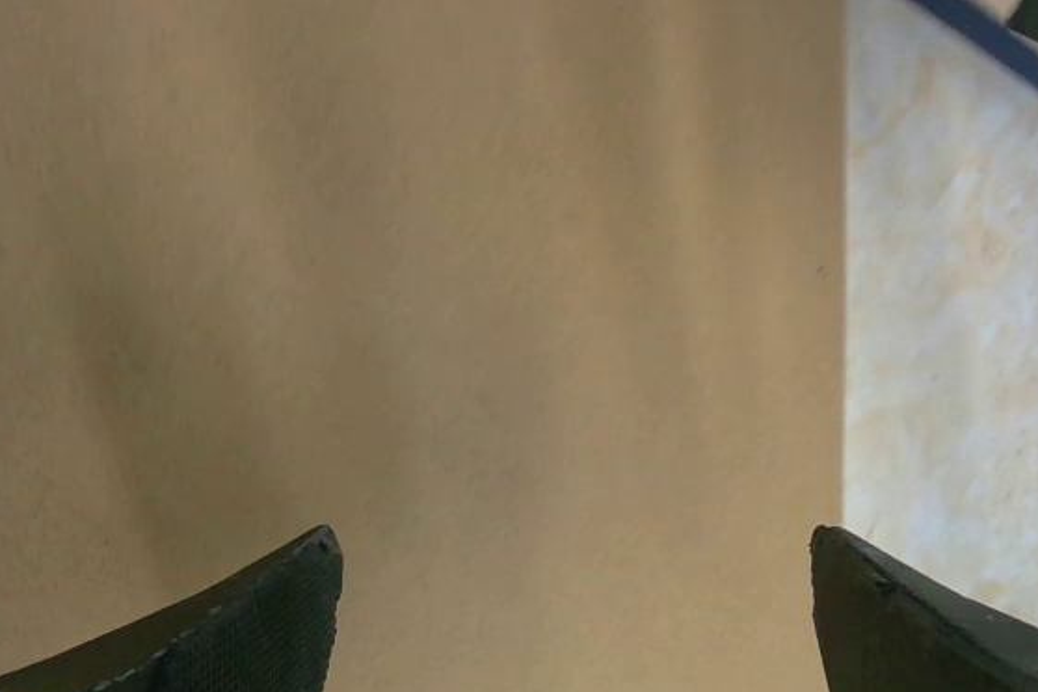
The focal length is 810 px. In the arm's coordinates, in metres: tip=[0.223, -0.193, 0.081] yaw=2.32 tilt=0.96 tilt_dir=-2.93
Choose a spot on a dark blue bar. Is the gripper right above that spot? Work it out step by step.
Dark blue bar: at (994, 45)
Going straight down, the gripper lands at: (419, 501)
Gap right in the image ~ 0.263 m
Gap up in the image ~ 0.172 m
Image right, in the arm's axes = (cos(yaw), sin(yaw)) = (cos(2.32), sin(2.32)) = (-0.681, 0.732)
Image up, in the arm's axes = (-sin(yaw), cos(yaw)) = (-0.732, -0.681)
Move = gap right * image right + gap up * image up = 0.263 * (-0.681, 0.732) + 0.172 * (-0.732, -0.681) = (-0.305, 0.075) m
Target = tip + move = (0.223, -0.193) + (-0.305, 0.075) = (-0.082, -0.118) m
Distance to move = sqrt((-0.305)**2 + 0.075**2) = 0.314 m
Lined up (within 0.02 m)? 0.314 >= 0.02, so no
